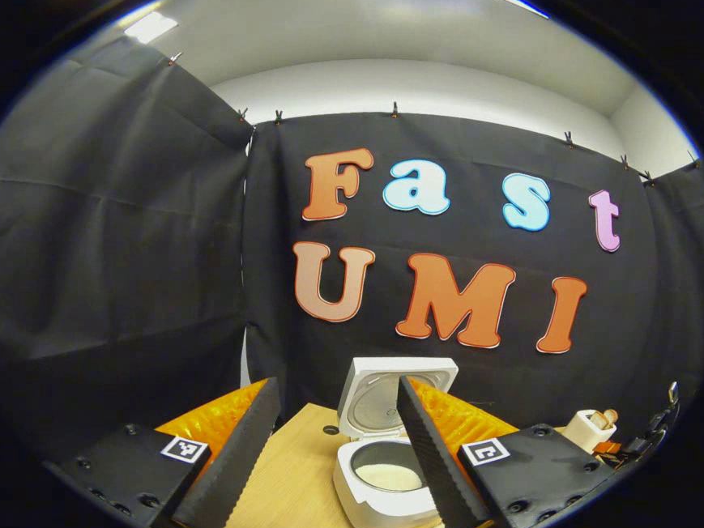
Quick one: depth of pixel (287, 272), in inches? Roughly 39.3 in from the viewpoint.
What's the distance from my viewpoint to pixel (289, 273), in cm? Pixel (289, 273) sits about 99.3 cm away.
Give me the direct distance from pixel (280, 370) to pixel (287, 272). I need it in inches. Roughly 19.3 in.
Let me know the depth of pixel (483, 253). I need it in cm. Roughly 75.4 cm.
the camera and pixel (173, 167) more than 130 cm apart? No
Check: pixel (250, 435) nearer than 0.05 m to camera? No
